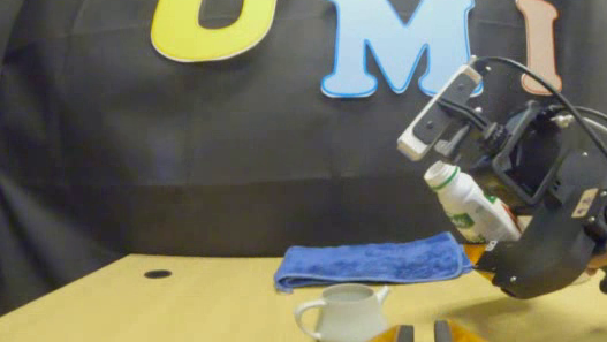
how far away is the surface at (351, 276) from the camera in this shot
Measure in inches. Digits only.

24.2

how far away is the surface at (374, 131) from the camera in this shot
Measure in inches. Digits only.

31.5

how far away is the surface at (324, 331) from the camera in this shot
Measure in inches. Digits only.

15.6

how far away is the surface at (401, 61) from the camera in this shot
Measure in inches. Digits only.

31.5

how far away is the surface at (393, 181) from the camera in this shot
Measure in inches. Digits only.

31.5

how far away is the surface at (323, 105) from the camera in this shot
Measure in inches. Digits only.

31.8

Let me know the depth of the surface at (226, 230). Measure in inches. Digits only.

32.7

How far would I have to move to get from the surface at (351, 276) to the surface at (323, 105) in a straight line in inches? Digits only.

16.6

